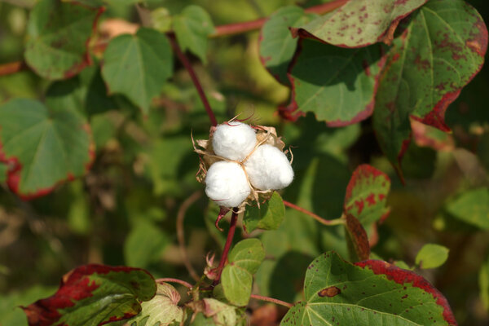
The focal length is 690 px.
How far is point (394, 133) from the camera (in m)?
0.508
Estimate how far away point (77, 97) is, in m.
0.597
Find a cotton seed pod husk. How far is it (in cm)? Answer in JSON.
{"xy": [213, 158], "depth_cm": 41.8}
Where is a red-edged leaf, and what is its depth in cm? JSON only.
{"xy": [335, 81], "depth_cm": 50.7}
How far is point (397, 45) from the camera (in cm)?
50.8
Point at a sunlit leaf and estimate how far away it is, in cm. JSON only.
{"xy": [138, 65], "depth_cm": 55.7}
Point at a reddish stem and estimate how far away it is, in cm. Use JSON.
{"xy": [193, 77], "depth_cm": 54.2}
